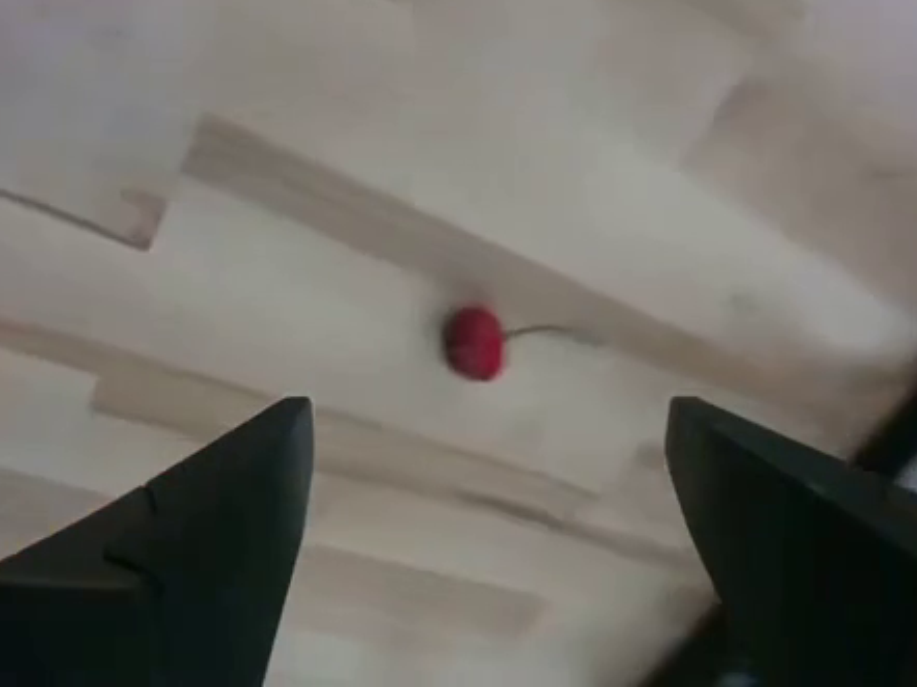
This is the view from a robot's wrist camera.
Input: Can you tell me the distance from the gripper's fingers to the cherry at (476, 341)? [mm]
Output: 92
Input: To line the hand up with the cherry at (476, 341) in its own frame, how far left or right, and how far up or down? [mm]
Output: left by 2, down by 23
